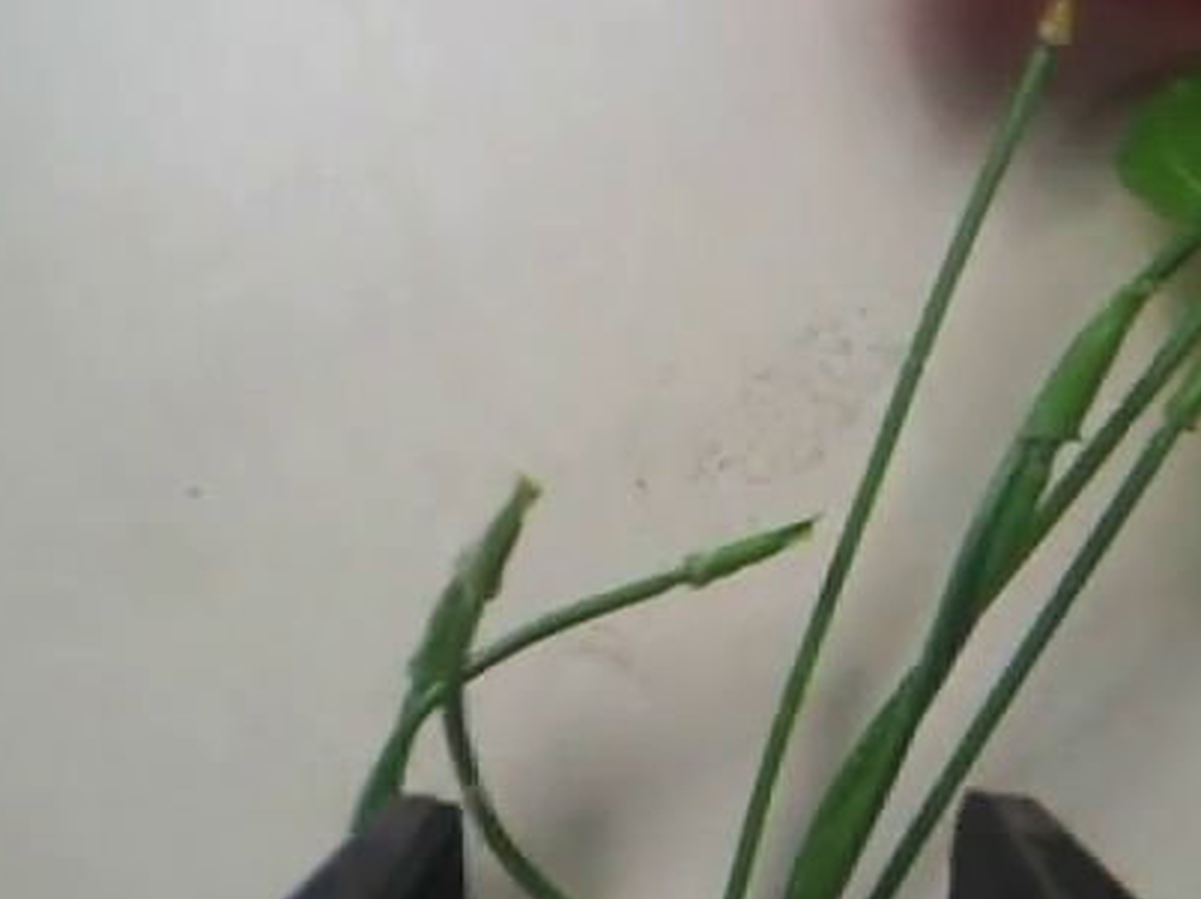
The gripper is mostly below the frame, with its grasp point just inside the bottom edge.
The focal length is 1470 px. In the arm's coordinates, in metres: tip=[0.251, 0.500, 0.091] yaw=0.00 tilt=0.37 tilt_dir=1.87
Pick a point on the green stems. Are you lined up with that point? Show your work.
Green stems: pixel (858, 751)
Where the gripper would land: (776, 720)
Offset right in the image ≈ 0.012 m
Offset up in the image ≈ -0.004 m
Image right, in the arm's axes = (cos(yaw), sin(yaw)) = (cos(0.00), sin(0.00)) = (1.000, 0.000)
Image up, in the arm's axes = (-sin(yaw), cos(yaw)) = (0.000, 1.000)
Move = offset right × image right + offset up × image up = 0.012 × (1.000, 0.000) + (-0.004) × (0.000, 1.000) = (0.012, -0.004) m
Target = tip + move = (0.251, 0.500) + (0.012, -0.004) = (0.263, 0.496) m
Distance to move = √(0.012² + (-0.004)²) = 0.013 m
Lined up (within 0.02 m)? 0.013 < 0.02, so yes
